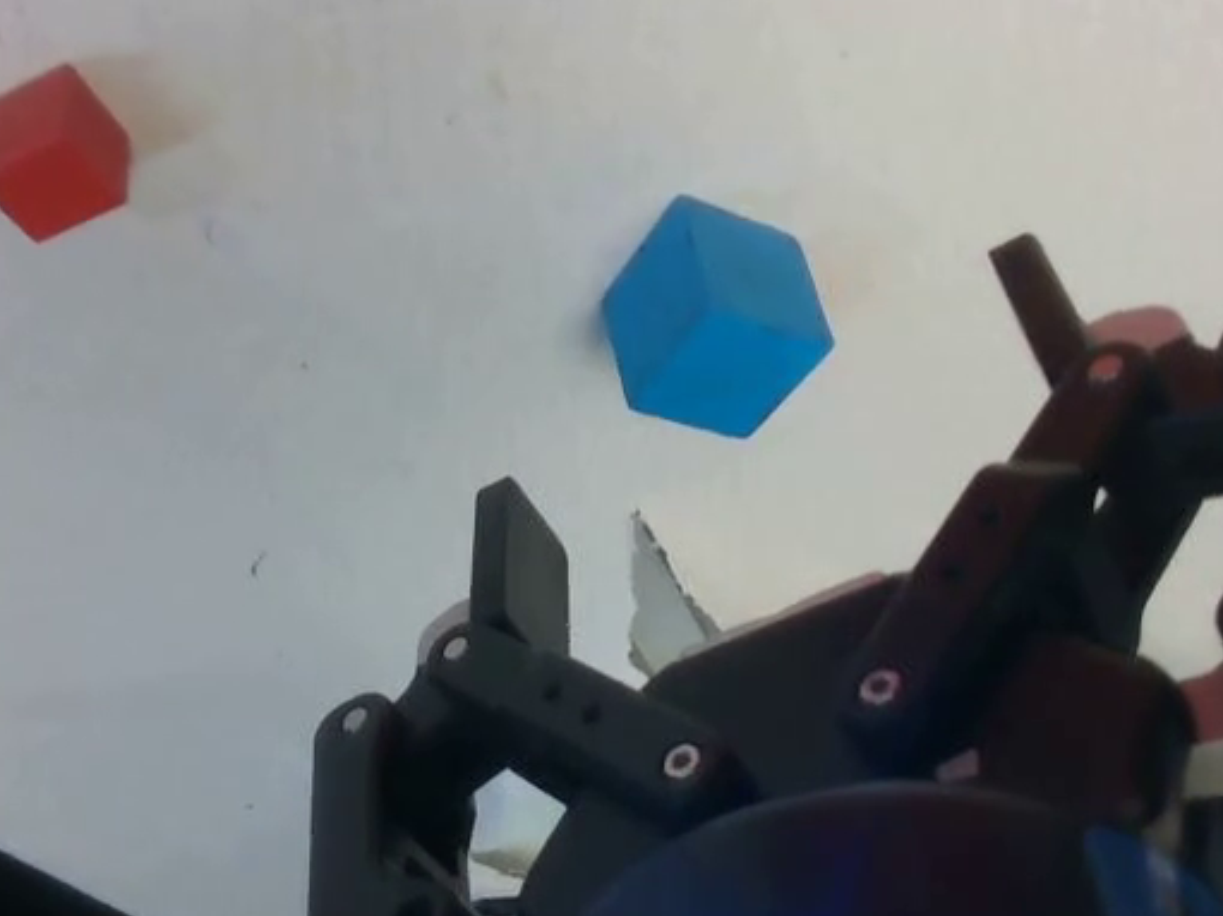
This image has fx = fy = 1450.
Tell me the width of the blue cube near (715,317) in the real world.
0.068 meters
Quick one: the small red block near (51,152) or the blue cube near (715,317), which is farther out from the camera?
The blue cube
